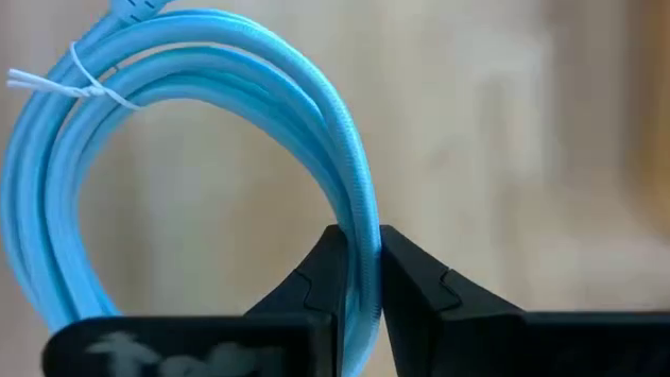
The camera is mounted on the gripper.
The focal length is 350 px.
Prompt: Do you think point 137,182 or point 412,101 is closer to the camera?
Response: point 137,182

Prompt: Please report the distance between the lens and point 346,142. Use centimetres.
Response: 9.3 cm

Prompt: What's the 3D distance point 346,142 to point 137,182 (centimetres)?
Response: 10.7 cm

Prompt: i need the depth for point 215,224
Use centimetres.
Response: 15.6 cm

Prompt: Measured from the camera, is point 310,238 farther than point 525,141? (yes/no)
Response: no

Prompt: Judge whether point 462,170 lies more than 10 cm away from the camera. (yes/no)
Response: yes

